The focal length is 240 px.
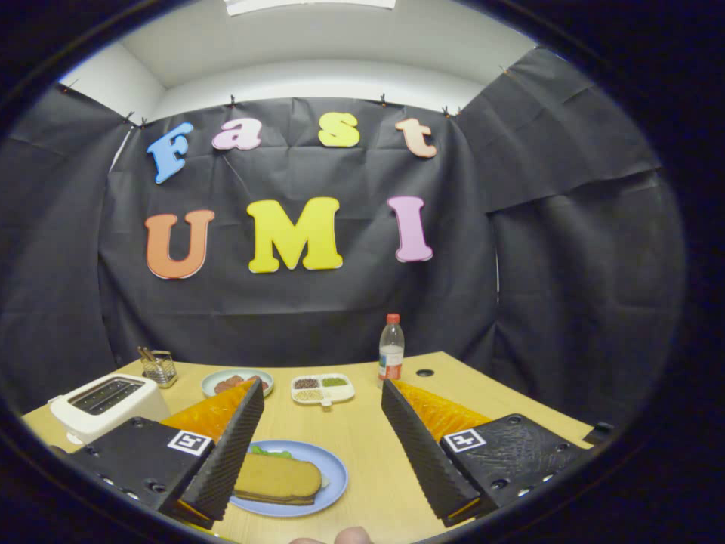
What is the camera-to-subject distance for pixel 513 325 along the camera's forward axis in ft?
2.930

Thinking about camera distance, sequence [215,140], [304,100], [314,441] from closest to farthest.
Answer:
[314,441] < [215,140] < [304,100]

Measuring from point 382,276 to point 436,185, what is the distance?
53.9 cm

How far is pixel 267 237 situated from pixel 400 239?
20.71 inches

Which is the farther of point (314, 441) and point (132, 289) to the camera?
point (132, 289)

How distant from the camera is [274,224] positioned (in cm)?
87.4

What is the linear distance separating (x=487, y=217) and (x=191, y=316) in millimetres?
1384

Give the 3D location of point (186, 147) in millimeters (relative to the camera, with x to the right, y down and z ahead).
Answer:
(-781, -681, 753)

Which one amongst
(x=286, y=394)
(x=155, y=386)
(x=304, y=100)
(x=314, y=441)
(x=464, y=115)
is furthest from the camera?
(x=464, y=115)

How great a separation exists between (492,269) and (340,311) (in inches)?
28.70

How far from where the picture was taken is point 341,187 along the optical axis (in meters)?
0.947

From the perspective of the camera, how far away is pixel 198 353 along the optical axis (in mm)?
742

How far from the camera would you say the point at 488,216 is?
103.1cm

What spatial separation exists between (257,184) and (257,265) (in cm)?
38.3

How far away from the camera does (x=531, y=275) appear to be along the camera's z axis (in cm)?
80.9

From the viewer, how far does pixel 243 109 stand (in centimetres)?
82.3

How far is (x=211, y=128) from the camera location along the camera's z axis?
78.5cm

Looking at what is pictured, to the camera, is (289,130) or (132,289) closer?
(132,289)

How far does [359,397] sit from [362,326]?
1.343 ft

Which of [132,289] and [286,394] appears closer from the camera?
[286,394]

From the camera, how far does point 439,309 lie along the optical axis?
1.018 m

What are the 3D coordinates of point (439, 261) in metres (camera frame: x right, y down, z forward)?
(0.338, -0.055, 1.023)

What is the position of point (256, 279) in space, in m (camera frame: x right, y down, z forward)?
(-0.392, 0.030, 0.844)
